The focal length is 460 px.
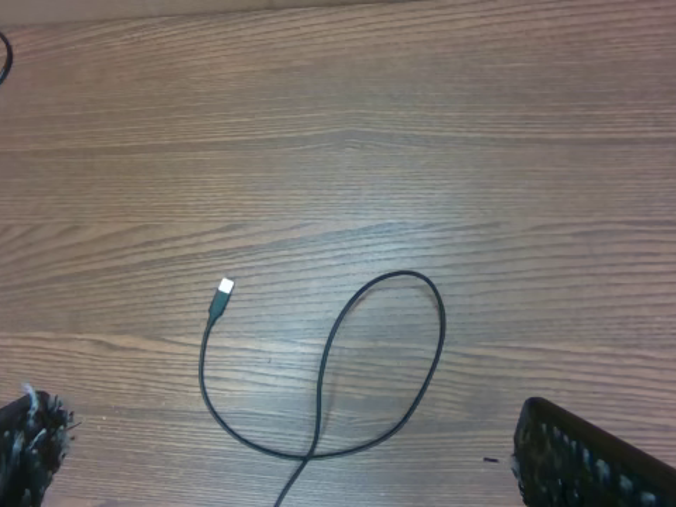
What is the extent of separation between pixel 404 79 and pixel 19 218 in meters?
0.459

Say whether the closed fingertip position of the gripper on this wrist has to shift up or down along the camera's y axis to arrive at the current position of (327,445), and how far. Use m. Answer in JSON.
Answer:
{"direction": "down", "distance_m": 0.150}

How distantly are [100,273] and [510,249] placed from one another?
16.78 inches

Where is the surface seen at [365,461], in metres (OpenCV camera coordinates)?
(0.025, 0.197, 0.437)

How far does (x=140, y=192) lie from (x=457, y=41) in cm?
38.3

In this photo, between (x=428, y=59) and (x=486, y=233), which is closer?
(x=486, y=233)

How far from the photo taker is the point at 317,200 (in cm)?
48.0

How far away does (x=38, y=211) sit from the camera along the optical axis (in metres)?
0.486

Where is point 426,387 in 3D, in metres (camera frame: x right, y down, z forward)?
(0.083, 0.128, 0.446)

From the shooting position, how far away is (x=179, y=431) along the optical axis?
0.444 meters

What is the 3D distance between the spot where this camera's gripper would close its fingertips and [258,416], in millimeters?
379

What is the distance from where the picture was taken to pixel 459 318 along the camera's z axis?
17.96 inches

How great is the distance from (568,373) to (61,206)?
552 millimetres

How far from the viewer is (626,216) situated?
0.469 metres

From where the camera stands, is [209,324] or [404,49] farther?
[404,49]

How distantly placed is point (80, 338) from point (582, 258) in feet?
1.691

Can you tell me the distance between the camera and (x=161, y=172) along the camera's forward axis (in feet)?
1.607

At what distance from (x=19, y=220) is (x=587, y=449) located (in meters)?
0.578

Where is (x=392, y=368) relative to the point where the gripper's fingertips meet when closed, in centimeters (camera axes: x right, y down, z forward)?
(6.0, 7.7, 35.6)

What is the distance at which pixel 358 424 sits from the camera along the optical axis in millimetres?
442

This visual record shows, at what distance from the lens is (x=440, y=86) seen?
497mm

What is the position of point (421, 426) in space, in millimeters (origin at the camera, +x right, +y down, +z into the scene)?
(78, 163, 441)

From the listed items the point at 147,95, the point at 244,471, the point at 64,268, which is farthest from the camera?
the point at 147,95

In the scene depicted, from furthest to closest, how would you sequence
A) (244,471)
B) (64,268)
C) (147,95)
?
(147,95), (64,268), (244,471)

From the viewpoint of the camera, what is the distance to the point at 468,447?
43.7cm

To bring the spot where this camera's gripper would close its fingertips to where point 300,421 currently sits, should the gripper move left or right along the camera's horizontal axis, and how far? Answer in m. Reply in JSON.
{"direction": "left", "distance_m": 0.028}

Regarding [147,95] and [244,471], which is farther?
[147,95]
